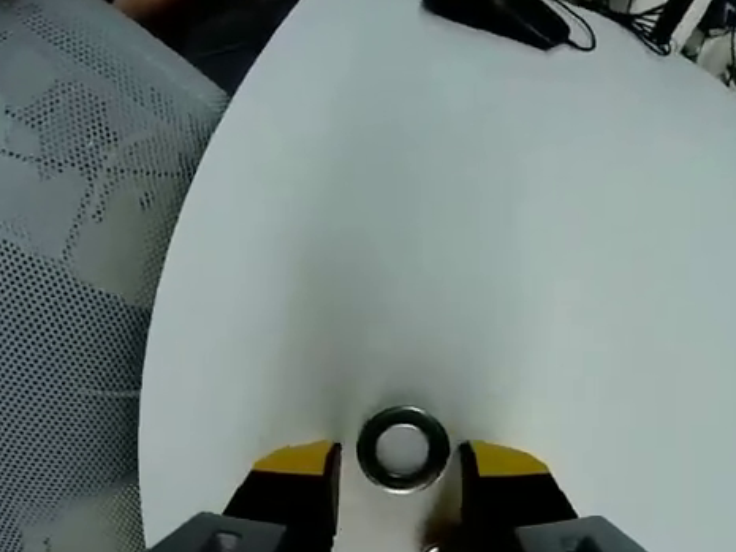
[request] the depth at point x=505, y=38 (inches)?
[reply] From where the picture was taken, point x=505, y=38 is about 7.3 in away.
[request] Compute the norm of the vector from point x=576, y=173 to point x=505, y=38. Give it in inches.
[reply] The Euclidean distance from point x=576, y=173 to point x=505, y=38 measures 5.0 in.
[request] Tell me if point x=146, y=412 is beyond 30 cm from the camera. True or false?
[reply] False
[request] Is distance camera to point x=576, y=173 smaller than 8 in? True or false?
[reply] True
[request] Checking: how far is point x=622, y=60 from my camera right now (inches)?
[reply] The estimated depth of point x=622, y=60 from the camera is 6.9 in.
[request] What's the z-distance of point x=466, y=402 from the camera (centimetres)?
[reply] In camera coordinates, point x=466, y=402 has a depth of 12.2 cm.
